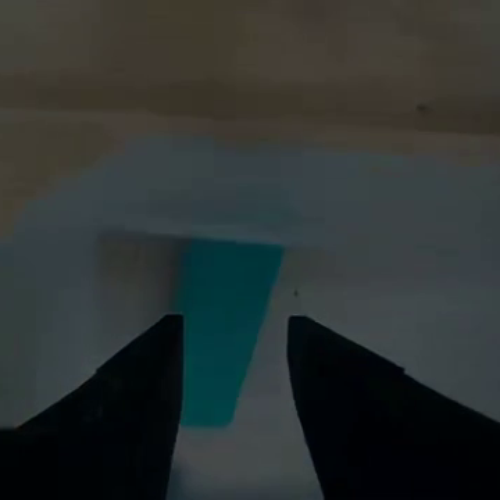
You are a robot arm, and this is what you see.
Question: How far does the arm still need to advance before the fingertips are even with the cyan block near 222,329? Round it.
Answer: Approximately 1 in.

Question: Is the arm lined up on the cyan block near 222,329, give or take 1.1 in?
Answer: Yes.

